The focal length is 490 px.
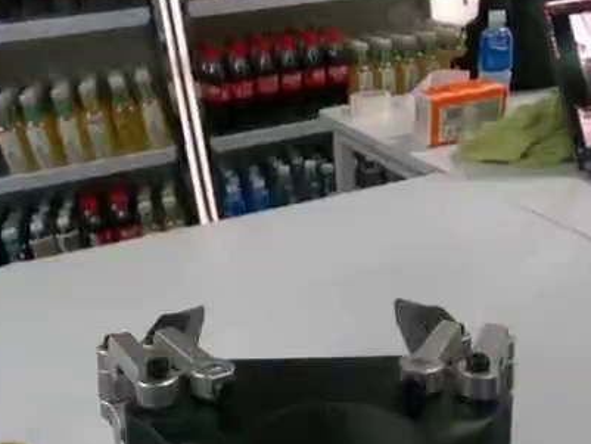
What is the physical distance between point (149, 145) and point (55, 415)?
3.456 feet

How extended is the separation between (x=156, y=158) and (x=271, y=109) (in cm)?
35.7

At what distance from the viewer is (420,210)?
61.8 cm

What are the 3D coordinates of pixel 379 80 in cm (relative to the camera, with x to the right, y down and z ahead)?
(25.1, -42.3, 145.5)

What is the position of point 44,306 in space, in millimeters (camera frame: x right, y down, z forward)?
(-258, 86, 497)

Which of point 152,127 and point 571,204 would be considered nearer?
point 571,204

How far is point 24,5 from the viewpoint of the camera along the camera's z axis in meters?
1.177

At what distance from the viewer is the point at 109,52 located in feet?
4.984

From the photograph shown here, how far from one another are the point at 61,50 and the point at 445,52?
3.881 feet

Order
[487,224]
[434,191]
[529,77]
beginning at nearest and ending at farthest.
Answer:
[487,224] < [434,191] < [529,77]

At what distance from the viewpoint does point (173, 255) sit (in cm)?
56.9

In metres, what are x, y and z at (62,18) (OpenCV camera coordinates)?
(-0.565, -0.492, 1.158)

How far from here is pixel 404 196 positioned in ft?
2.181

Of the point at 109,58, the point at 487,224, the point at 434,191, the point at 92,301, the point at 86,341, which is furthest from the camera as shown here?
the point at 109,58

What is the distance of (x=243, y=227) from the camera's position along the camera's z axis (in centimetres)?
62.5

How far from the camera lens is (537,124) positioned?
2.378ft

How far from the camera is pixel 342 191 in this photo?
130.8 cm

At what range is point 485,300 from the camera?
427 millimetres

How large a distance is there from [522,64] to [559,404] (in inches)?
43.31

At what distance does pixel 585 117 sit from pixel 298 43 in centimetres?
90.3

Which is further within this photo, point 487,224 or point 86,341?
point 487,224

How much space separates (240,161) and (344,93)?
1.310 feet

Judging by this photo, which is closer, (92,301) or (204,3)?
(92,301)
